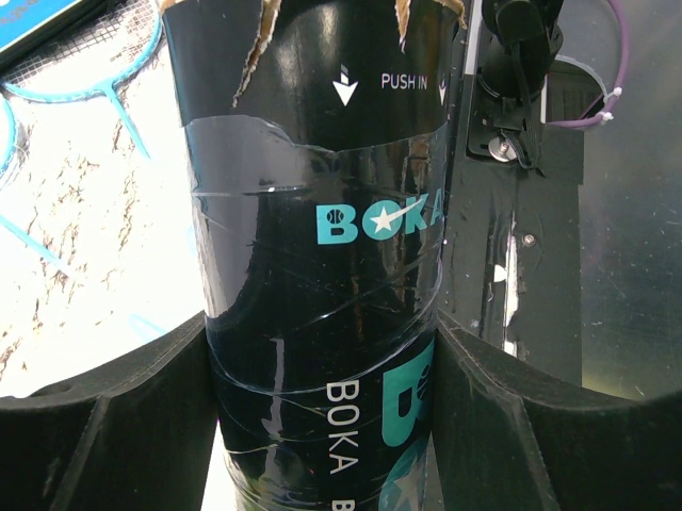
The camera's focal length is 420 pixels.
Query: Depth comparison between the surface at <140, 280> and the surface at <359, 89>: which is farther?
[A] the surface at <140, 280> [B] the surface at <359, 89>
Result: A
Query: Looking at this photo, what's the depth of the surface at <34, 346>?
[A] 20.2 cm [B] 59.2 cm [C] 34.6 cm [D] 11.8 cm
Result: C
Query: the depth at the surface at <448, 180>?
[A] 83.4 cm [B] 19.8 cm [C] 40.7 cm
Result: C
Query: For this image, determine the depth of the surface at <151, 115>.
[A] 43.8 cm [B] 89.4 cm
Result: A
Query: how far apart the surface at <41, 300> and the surface at <151, 115>
[A] 4.8 cm [B] 10.1 cm [C] 2.3 cm [D] 21.3 cm
Result: D
